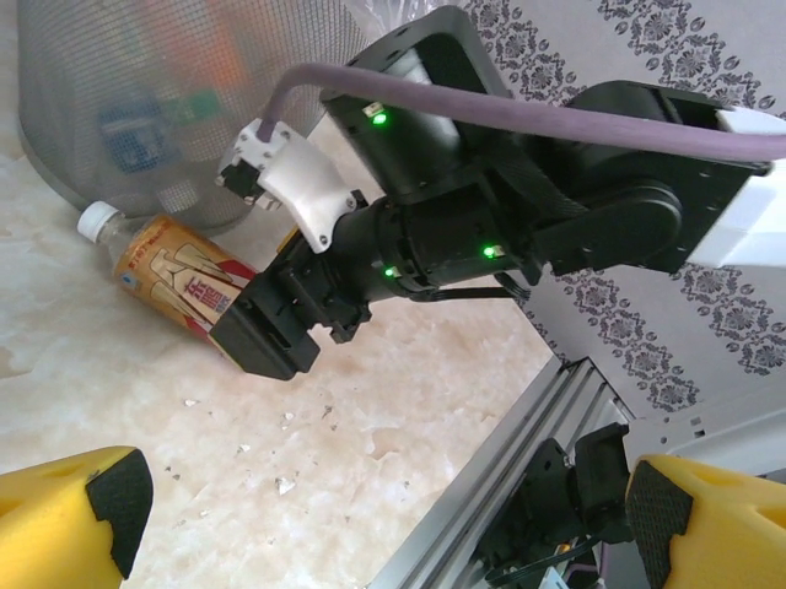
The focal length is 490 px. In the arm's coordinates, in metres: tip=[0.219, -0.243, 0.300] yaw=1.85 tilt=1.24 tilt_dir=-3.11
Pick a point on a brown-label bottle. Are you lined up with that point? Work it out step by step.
Brown-label bottle: pixel (170, 266)
Going straight down, the gripper lands: below the picture
Error right in the picture ≈ -0.038 m
Error up in the picture ≈ 0.211 m
Picture right, in the arm's axes = (cos(yaw), sin(yaw)) = (cos(1.85), sin(1.85)) = (-0.276, 0.961)
Picture up, in the arm's axes = (-sin(yaw), cos(yaw)) = (-0.961, -0.276)
Move = error right × picture right + error up × picture up = -0.038 × (-0.276, 0.961) + 0.211 × (-0.961, -0.276) = (-0.192, -0.095) m
New position = tip + move = (0.219, -0.243) + (-0.192, -0.095) = (0.027, -0.338) m
Distance to move = √((-0.192)² + (-0.095)²) = 0.214 m
Lined up (within 0.02 m)? 0.214 ≥ 0.02, so no
